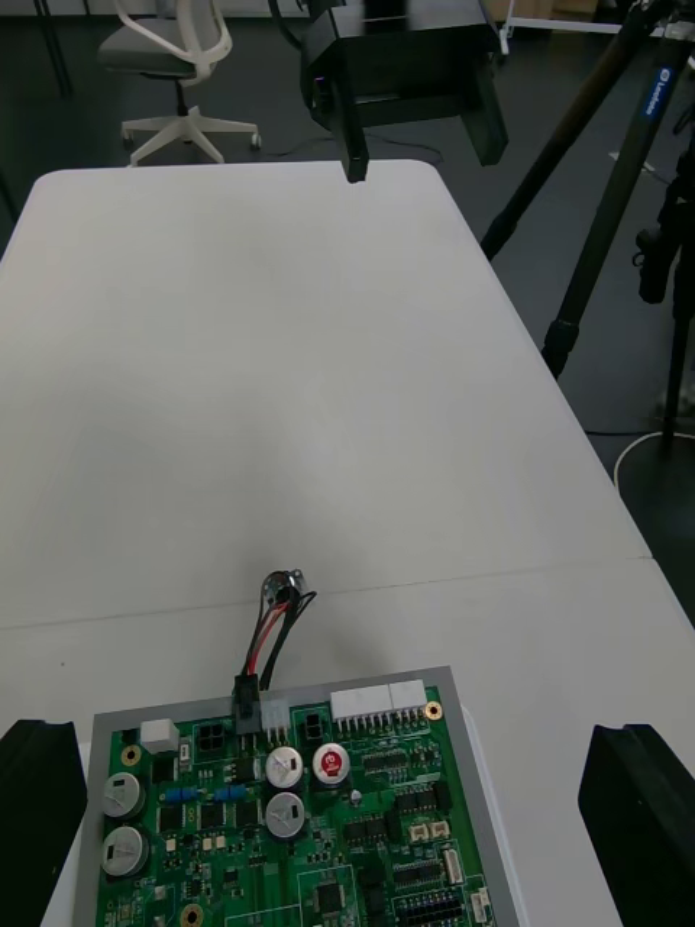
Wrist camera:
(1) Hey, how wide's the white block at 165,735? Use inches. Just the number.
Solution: 0.8
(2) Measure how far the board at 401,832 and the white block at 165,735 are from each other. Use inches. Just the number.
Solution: 4.7
